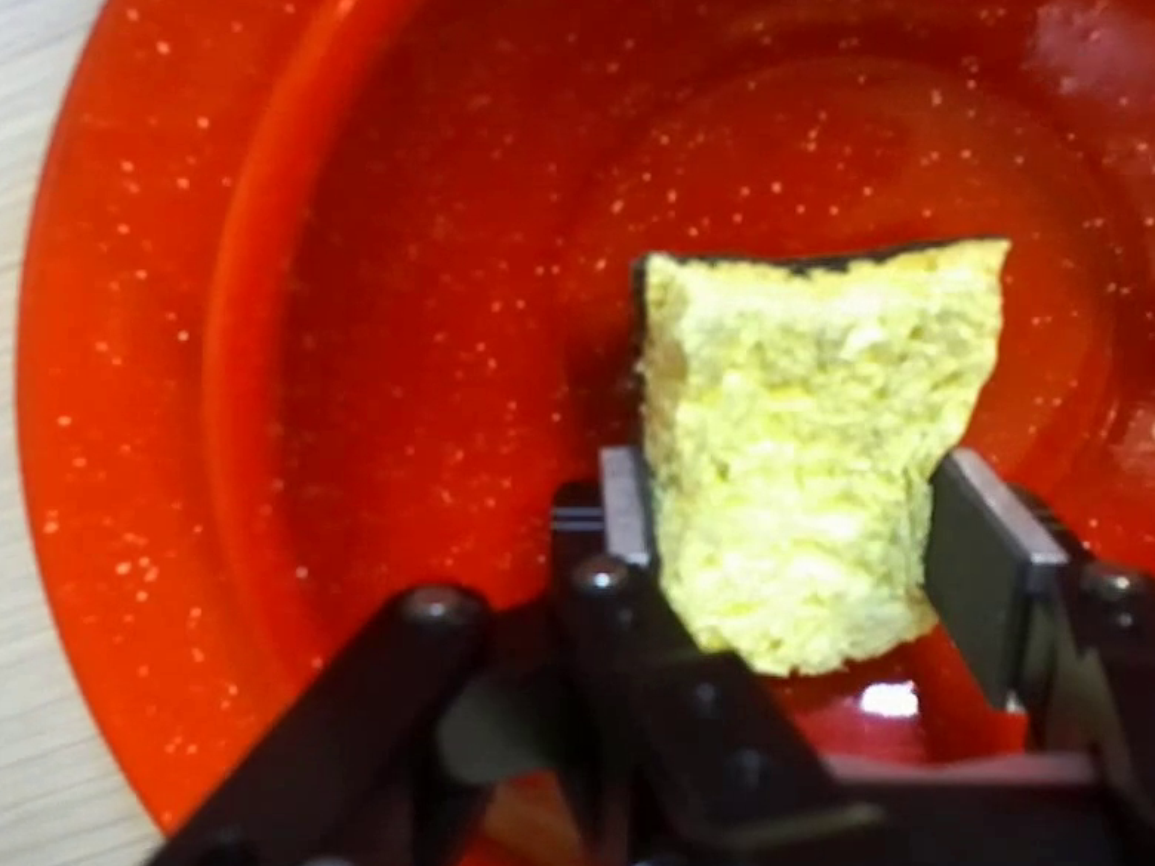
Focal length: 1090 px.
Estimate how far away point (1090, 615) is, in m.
0.120
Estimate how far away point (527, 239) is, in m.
0.170
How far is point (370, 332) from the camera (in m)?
0.167
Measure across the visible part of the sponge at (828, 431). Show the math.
Real size ≈ 6.3 cm
Edge pixels: (821, 263), (839, 667)
Size in pixels = sqrt((839 - 821)^2 + (667 - 263)^2) = 404 px
